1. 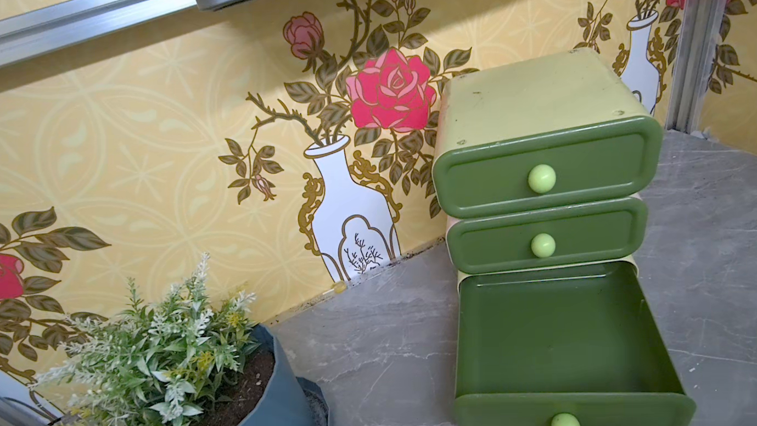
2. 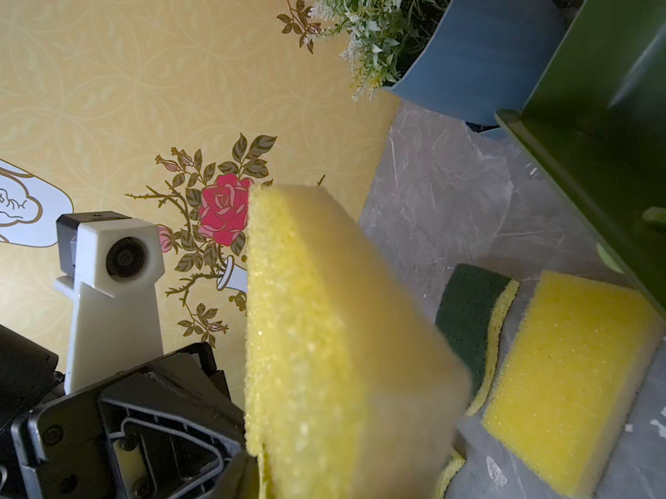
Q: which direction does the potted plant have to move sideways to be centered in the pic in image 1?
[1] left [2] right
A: 2
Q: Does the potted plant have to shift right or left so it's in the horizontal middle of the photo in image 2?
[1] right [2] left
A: 2
